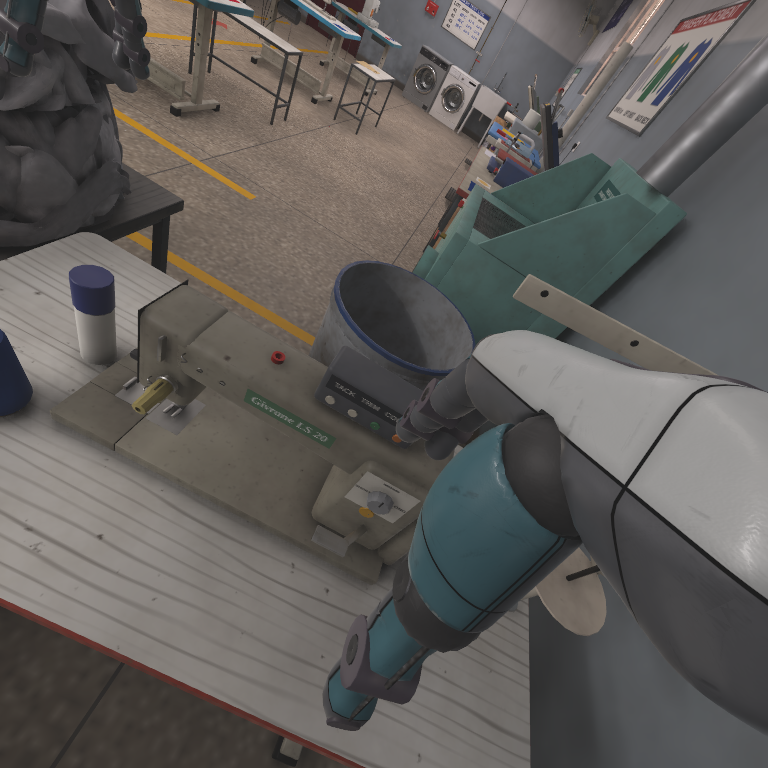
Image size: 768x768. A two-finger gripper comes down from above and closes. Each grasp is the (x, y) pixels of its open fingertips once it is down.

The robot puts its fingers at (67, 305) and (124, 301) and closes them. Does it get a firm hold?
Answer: Yes

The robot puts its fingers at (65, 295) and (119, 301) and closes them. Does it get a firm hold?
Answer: Yes

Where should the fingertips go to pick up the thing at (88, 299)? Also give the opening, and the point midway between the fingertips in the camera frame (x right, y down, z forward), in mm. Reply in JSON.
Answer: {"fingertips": [[60, 292], [123, 295]], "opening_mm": 69, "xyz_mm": [-407, -126, 528]}

